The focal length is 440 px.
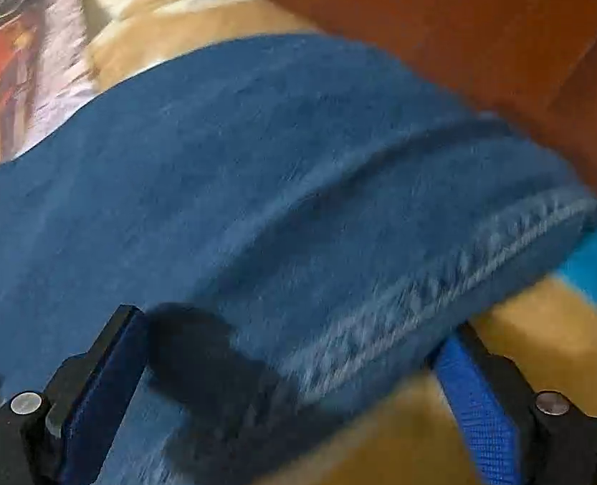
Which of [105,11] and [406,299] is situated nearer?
[406,299]

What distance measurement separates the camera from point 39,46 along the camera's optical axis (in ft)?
1.169

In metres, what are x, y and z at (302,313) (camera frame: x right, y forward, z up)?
(0.001, 0.110, -0.018)

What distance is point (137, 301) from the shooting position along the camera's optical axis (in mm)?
129

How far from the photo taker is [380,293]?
0.106m

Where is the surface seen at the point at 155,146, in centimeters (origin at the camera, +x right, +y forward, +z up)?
(-5.1, 15.0, 3.4)

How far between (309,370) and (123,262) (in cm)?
7.5

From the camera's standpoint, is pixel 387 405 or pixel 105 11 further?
pixel 105 11

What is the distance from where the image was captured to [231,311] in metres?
0.115

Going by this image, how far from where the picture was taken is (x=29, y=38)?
1.270 feet

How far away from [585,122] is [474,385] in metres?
0.625

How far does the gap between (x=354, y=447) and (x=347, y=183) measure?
0.069 m

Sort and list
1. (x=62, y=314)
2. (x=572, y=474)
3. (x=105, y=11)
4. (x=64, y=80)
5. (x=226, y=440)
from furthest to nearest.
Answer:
1. (x=105, y=11)
2. (x=64, y=80)
3. (x=62, y=314)
4. (x=226, y=440)
5. (x=572, y=474)

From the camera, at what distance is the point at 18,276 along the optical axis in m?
0.164

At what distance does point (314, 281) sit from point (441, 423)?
4.9cm

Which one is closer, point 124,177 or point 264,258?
point 264,258

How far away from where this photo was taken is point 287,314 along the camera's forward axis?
0.111m

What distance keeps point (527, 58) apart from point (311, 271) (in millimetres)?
669

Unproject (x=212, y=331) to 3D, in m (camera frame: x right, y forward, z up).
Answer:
(-0.023, 0.115, -0.024)

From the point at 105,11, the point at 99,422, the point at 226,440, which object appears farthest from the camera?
the point at 105,11

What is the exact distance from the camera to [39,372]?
0.147 meters

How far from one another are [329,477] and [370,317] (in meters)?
0.041

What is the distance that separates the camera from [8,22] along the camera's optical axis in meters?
0.435
